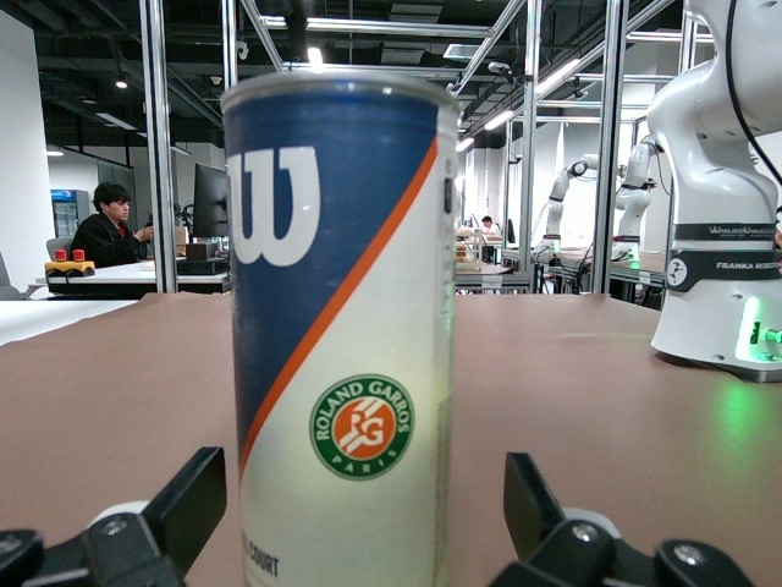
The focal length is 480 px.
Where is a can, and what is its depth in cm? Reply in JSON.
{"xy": [340, 159], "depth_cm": 11.8}
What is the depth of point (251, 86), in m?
0.121
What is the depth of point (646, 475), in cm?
34.3
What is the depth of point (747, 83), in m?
0.527
